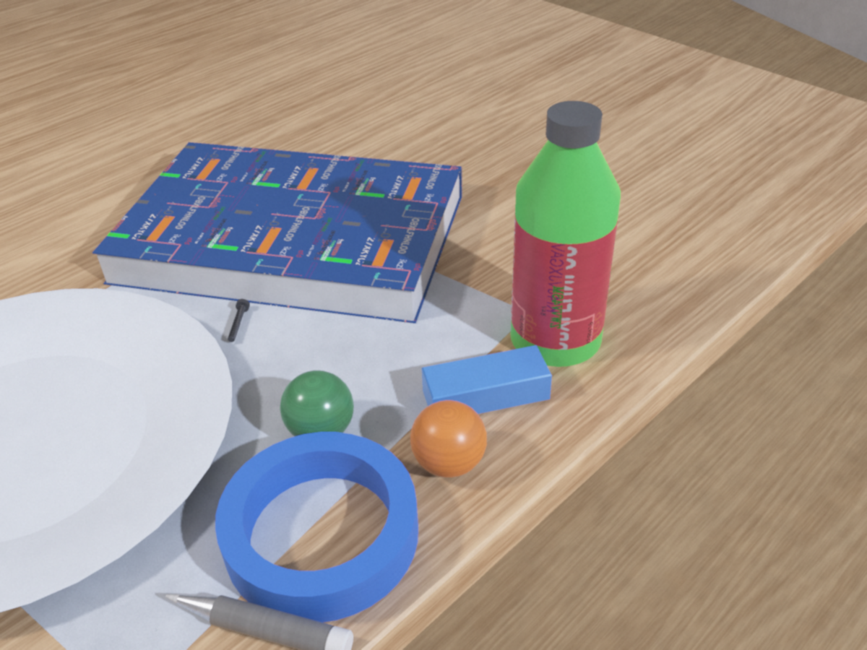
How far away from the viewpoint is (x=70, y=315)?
58.5 cm

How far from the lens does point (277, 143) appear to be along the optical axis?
78.3 centimetres

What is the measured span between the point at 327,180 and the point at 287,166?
0.04m

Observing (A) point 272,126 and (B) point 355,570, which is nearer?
(B) point 355,570

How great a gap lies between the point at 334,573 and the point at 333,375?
0.408 ft

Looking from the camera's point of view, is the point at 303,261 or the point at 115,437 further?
the point at 303,261

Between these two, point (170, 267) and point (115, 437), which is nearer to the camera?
point (115, 437)

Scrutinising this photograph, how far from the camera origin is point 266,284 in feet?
1.96

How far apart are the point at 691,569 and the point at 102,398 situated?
1211 millimetres

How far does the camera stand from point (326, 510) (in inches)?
18.56

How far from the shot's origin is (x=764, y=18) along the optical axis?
3.27 meters

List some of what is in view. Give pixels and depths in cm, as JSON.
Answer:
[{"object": "bottle", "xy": [564, 240], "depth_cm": 48.6}, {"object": "bolt", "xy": [241, 308], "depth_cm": 59.4}]

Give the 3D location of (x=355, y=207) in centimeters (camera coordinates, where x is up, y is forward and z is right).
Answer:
(8.8, 64.5, -5.9)

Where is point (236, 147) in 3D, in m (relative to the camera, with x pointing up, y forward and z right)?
(0.149, 0.720, -0.165)

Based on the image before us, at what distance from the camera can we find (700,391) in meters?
1.80

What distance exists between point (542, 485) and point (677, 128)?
434mm

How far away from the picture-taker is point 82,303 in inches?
23.28

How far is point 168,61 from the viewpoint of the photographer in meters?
0.93
